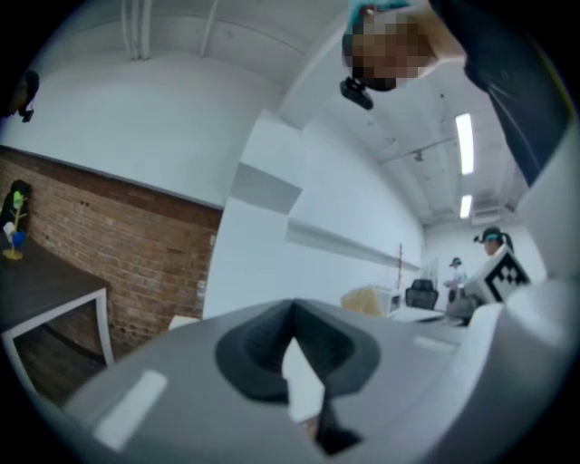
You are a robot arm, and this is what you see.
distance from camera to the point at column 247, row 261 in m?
0.73 meters.
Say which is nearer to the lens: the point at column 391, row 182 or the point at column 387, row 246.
The point at column 387, row 246.
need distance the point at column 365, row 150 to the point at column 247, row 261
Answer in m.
2.41 meters.
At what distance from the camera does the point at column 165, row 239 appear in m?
0.65 meters.
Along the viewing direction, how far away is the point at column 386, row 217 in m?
1.88 meters.
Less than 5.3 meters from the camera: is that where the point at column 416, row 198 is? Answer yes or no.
Yes.
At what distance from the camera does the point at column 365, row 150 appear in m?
1.90 meters.
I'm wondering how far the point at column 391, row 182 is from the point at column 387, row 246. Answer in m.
1.53 meters.
